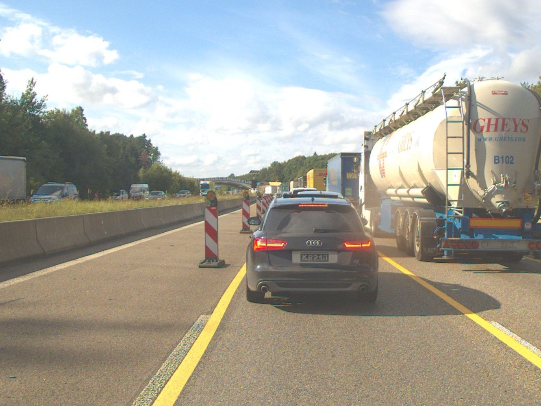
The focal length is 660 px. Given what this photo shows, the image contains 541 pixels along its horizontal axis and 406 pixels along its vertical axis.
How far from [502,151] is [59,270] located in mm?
8902

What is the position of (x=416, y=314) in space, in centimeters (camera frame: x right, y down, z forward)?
(188, 137, 838)

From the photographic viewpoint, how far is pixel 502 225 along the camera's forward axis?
13110 mm

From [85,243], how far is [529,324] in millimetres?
13818

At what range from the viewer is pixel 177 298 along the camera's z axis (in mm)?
9655

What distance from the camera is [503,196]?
12.6 meters

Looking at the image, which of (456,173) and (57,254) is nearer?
(456,173)

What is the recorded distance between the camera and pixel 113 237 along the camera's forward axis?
21542 mm

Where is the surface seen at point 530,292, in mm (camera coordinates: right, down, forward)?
(4107, 1352, 10147)

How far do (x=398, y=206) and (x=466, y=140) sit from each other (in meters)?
6.43

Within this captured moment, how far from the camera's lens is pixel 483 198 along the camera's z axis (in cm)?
1289

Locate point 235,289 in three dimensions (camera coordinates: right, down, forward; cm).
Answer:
(-55, 131, 1047)

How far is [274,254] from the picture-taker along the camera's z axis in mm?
8496

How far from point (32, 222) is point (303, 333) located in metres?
9.29

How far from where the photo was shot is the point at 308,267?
27.7ft

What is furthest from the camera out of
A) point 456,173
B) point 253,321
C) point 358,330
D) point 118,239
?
point 118,239

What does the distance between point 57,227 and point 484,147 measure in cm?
1070

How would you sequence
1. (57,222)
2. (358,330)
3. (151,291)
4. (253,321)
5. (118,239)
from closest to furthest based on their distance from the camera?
(358,330) < (253,321) < (151,291) < (57,222) < (118,239)

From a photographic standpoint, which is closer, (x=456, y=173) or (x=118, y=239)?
(x=456, y=173)

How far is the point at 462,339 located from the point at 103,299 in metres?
5.15

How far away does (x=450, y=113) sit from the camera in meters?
12.9

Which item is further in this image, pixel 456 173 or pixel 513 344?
pixel 456 173

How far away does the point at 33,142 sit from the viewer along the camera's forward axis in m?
75.2
